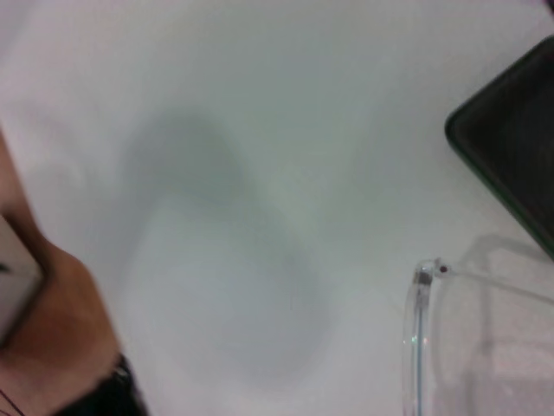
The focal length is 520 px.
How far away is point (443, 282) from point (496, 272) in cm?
2.3

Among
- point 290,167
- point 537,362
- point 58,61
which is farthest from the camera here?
point 58,61

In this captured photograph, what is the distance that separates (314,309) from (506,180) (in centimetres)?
10.9

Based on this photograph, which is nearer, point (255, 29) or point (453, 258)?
point (453, 258)

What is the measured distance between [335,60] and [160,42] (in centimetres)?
13.0

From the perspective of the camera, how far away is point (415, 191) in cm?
25.9

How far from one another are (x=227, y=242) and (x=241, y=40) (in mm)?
128

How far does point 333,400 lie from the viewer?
0.822 ft

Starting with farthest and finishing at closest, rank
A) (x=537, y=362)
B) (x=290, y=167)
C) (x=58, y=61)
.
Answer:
(x=58, y=61) → (x=290, y=167) → (x=537, y=362)

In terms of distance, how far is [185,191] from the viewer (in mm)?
318

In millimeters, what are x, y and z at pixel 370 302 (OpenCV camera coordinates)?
(43, 45, 254)

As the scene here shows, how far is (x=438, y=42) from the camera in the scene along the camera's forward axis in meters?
0.274

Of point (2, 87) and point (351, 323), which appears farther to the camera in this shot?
point (2, 87)

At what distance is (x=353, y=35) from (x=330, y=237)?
0.378 ft

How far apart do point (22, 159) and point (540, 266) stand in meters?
0.344

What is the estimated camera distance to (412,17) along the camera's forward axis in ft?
0.931

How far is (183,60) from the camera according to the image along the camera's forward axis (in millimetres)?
345

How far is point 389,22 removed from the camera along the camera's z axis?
289 mm

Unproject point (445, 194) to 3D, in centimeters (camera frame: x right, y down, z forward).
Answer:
(7.8, -0.7, 25.3)

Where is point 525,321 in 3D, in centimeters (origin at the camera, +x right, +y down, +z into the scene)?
(10.3, 4.8, 22.5)

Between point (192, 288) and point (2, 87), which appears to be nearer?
point (192, 288)

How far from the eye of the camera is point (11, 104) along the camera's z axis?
0.406 m

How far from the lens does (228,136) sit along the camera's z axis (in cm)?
31.4
